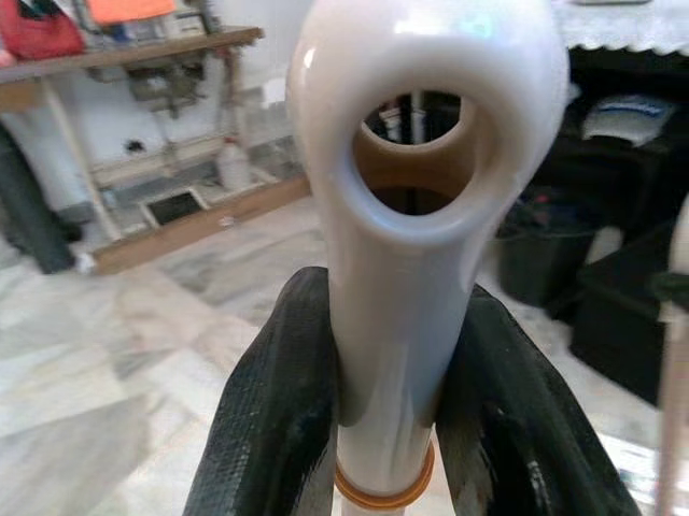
How far off is the spot at (432,175) from the broom handle at (401,269)? [cm] Just the number. Answer: 1.7
From the viewpoint of this shot, is the broom handle at (401,269) under 3.1 centimeters away? (Y/N) Answer: N
Camera-to-spot at (328,85) range? [cm] Just the number. Answer: 6.6
I want to know how far the spot at (432,175) is from the camera. [cm] Just the number. Answer: 6.5
Which one is more in the foreground, the spot at (339,479) or the spot at (537,104)? Answer: spot at (537,104)
How far away from the viewer does the spot at (378,372) sit? [cm] Just the number. Answer: 6.8
